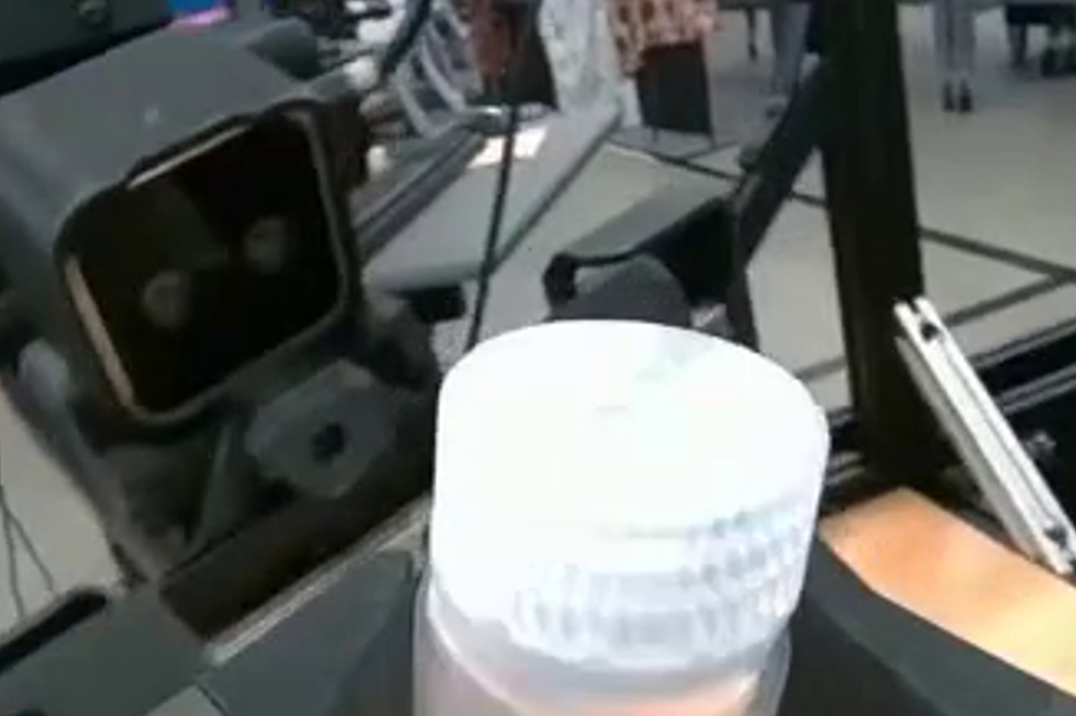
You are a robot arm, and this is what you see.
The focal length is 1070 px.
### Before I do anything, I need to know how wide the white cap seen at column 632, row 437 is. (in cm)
approximately 3.1 centimetres

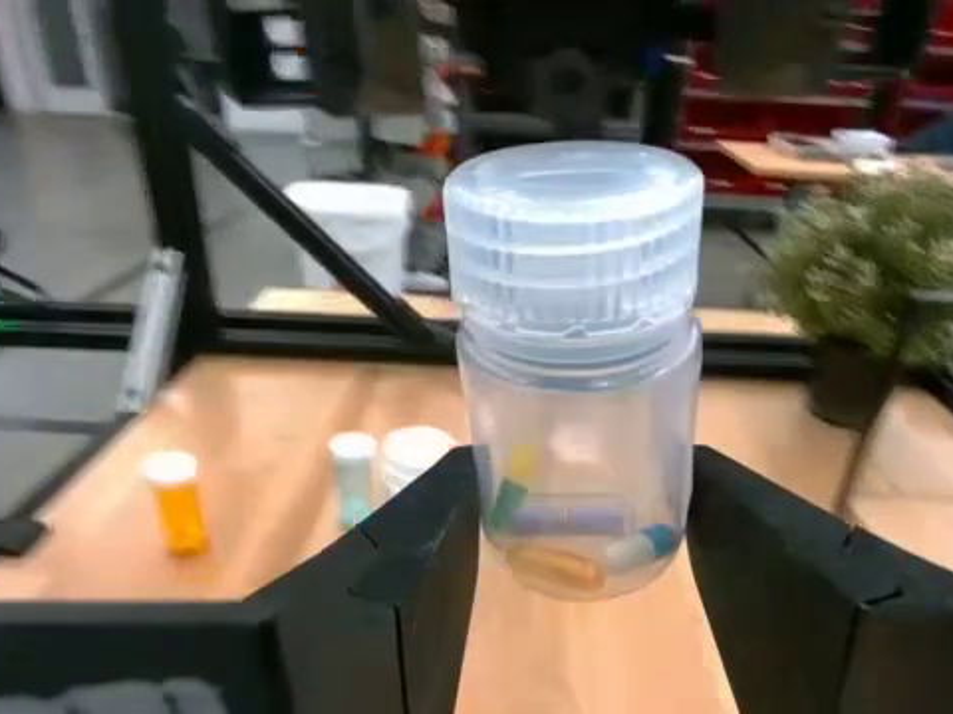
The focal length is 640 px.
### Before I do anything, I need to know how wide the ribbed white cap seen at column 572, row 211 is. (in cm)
approximately 3.2 centimetres

